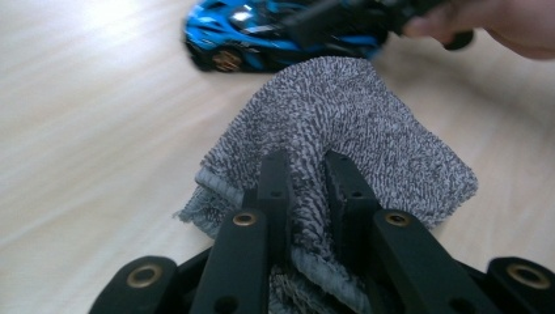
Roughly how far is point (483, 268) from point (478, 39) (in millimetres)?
232

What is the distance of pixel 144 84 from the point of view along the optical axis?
0.635ft

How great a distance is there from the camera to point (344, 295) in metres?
0.072

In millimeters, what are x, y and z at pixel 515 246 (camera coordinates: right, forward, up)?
(150, 178, -57)

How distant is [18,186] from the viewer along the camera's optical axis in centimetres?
15.0

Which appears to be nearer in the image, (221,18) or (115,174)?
(115,174)

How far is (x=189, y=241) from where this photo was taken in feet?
0.493

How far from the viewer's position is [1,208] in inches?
5.65

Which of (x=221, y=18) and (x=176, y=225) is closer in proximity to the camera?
(x=176, y=225)

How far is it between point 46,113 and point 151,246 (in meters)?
0.108

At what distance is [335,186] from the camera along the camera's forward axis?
77 mm

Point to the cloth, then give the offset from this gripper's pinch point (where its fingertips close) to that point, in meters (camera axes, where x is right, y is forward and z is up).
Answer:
(340, 124), offset (0.012, -0.016, 0.018)

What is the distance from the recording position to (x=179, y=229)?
15.2 centimetres

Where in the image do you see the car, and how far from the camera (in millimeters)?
(250, 39), 196 millimeters

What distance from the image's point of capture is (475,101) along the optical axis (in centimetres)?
23.8

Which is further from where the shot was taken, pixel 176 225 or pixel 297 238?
pixel 176 225

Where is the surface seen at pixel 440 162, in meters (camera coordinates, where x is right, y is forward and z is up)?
(0.057, 0.100, -0.002)

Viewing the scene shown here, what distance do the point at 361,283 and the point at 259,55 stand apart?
0.166m

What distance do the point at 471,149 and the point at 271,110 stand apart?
18.3 centimetres
